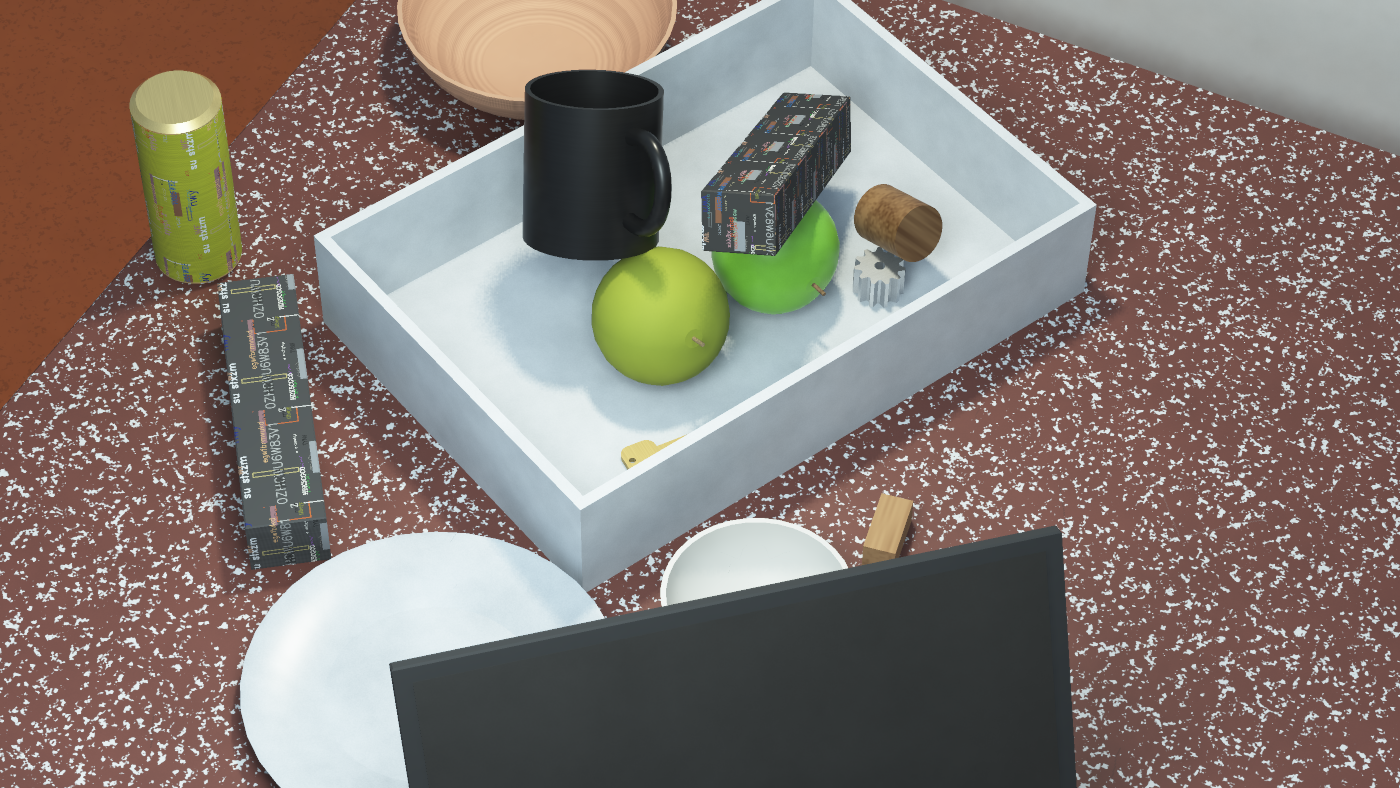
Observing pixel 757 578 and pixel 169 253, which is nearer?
pixel 757 578

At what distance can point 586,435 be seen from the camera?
1860mm

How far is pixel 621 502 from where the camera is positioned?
5.750ft

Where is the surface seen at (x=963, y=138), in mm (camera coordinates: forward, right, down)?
(1959, 161, -157)

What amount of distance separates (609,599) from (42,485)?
13.24 inches

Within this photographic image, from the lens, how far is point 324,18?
10.877 feet

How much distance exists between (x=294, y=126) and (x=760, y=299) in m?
0.347

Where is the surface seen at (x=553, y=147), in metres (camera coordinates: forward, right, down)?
(1.816, -0.083, -0.140)

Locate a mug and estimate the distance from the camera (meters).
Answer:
(594, 165), 1.813 meters

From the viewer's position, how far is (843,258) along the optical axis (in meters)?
1.955

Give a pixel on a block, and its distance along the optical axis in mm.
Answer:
[887,529], 1797 mm

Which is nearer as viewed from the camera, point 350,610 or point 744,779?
point 744,779

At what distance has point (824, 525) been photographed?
1821mm

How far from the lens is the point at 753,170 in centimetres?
181.0

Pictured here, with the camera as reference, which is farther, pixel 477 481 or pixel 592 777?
pixel 477 481

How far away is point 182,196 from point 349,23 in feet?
0.859

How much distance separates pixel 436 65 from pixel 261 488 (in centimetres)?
37.2

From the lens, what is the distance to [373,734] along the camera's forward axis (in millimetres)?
1718

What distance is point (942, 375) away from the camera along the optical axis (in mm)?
1896
